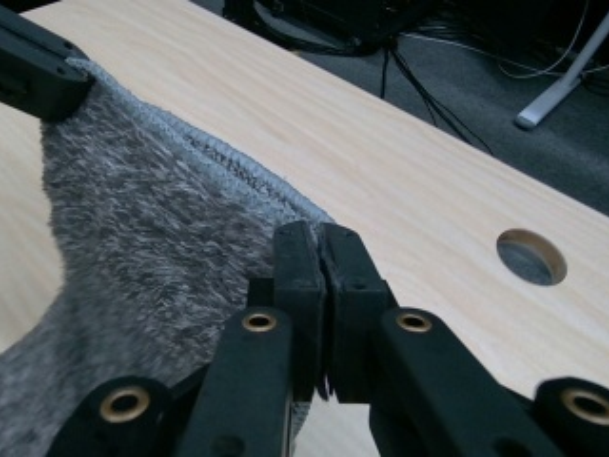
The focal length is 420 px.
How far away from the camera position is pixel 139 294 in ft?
0.47

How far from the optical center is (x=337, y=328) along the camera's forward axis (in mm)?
78

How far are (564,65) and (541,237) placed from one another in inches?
74.25

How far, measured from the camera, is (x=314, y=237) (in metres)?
0.10

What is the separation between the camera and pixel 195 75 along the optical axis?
0.40 m

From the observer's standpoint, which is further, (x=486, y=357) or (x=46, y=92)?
(x=486, y=357)

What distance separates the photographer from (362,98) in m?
0.41

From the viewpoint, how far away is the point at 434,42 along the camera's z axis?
1.87m

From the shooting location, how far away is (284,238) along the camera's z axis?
0.09 meters

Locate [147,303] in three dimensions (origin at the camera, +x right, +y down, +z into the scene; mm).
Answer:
(-55, 26, 142)

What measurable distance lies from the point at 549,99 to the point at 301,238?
184.9 cm

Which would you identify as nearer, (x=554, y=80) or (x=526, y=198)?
(x=526, y=198)

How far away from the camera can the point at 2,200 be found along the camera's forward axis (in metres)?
0.28

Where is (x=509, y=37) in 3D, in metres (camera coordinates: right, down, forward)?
(0.782, -0.735, 1.632)

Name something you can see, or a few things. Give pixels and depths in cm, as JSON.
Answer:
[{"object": "stitched hem", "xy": [231, 166], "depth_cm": 12.5}]

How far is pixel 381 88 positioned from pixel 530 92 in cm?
61.9

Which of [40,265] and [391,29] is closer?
[40,265]

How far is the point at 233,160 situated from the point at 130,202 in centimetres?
3.7
